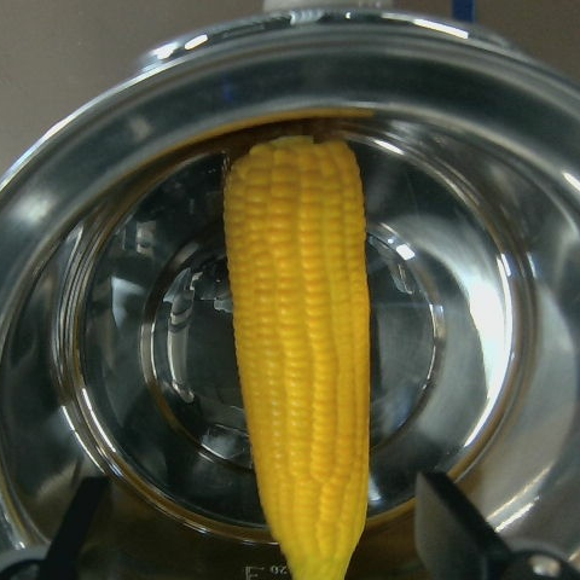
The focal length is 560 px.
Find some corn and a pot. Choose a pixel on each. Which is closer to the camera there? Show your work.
Corn: pixel (293, 192), depth ~ 17.4 cm
Pot: pixel (73, 351), depth ~ 22.1 cm
Depths: 17.4 < 22.1
Answer: corn
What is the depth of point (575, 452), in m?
0.206
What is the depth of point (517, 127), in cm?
13.7
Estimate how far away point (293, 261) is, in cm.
18.0
